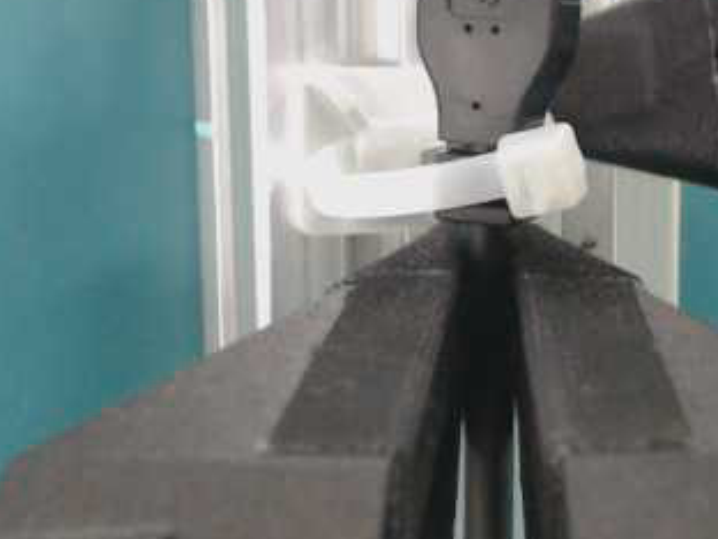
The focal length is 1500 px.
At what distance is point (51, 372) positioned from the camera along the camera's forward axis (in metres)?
0.197

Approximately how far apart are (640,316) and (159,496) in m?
0.050

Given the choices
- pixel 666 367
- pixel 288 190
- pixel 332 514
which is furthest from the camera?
pixel 288 190

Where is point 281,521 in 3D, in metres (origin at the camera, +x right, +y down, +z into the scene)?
(-0.004, 0.013, 0.078)

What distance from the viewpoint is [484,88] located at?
0.493 feet

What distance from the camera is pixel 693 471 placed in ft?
0.261

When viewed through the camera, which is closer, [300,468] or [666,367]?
[300,468]

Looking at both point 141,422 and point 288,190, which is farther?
point 288,190

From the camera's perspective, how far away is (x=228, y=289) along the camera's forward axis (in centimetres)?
19.4

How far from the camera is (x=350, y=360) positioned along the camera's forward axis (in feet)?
0.348

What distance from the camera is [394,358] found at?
0.107m

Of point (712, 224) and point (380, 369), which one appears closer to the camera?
point (380, 369)

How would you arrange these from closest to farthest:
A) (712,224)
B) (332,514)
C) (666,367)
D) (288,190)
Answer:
1. (332,514)
2. (666,367)
3. (288,190)
4. (712,224)

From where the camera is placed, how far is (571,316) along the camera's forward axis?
118 millimetres

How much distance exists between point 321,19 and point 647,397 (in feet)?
0.307

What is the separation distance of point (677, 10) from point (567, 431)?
8.8 centimetres

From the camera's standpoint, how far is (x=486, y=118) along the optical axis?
0.151 meters

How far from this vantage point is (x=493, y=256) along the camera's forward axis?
0.151 m

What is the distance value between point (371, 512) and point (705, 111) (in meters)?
0.091

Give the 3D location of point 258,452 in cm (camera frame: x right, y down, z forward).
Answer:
(-0.6, 1.0, 8.5)

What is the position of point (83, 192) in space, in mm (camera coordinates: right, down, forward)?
(-35, -10, 193)

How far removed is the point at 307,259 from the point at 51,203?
3.5cm
